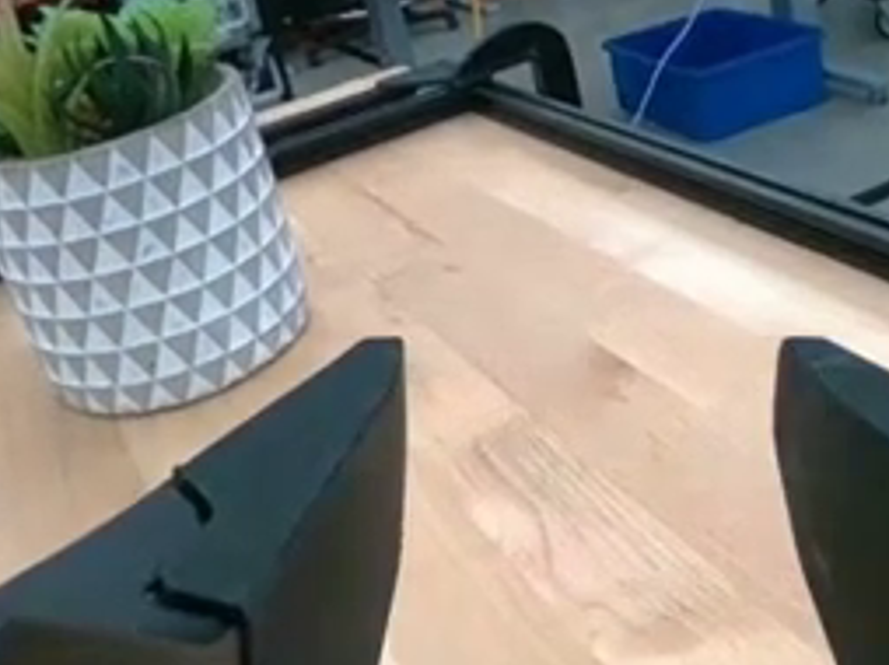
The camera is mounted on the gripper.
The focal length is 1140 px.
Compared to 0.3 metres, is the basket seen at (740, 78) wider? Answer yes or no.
yes
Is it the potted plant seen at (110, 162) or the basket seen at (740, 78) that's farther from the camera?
the basket
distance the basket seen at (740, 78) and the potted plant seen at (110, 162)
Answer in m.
approximately 2.48 metres
